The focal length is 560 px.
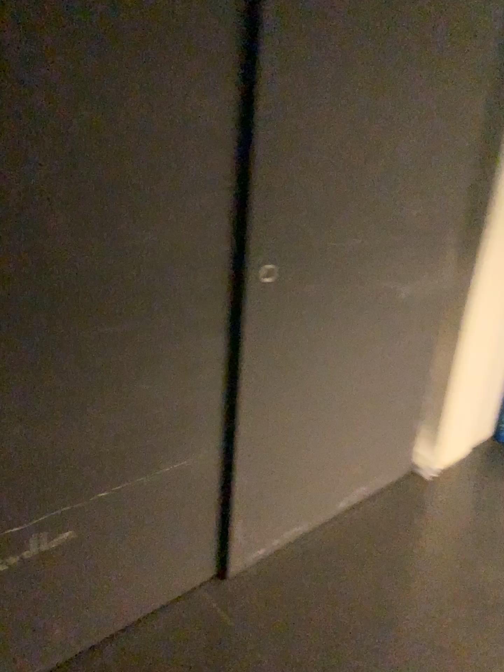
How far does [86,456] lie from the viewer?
4.61ft

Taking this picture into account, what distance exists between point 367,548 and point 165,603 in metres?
0.75

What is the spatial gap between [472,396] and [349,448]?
0.80 m

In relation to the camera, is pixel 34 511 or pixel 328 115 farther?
pixel 328 115

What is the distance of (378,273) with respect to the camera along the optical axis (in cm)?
195

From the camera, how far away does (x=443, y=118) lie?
191cm

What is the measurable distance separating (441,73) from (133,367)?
136 cm

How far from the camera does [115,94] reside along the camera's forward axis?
115 cm

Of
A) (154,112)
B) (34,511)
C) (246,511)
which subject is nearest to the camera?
(154,112)

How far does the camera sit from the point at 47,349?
1.23 m

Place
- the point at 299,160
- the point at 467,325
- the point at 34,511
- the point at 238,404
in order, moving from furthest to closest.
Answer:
1. the point at 467,325
2. the point at 238,404
3. the point at 299,160
4. the point at 34,511

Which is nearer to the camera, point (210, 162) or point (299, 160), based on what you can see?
point (210, 162)

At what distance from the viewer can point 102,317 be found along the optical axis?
1.31m

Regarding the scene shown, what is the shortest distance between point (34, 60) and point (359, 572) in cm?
179

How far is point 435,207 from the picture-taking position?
207cm

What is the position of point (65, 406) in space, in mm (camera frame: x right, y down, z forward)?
(-436, 184, 1317)

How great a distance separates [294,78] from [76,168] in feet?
2.02

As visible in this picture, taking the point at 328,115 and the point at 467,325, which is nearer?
the point at 328,115

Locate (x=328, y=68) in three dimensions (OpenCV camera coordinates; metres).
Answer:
(0.20, -0.68, 1.47)

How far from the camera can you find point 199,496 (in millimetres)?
1751

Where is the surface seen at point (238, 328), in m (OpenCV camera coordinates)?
(-0.03, 0.00, 1.57)

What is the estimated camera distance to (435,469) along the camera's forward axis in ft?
8.36

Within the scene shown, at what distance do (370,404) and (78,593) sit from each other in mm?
1225
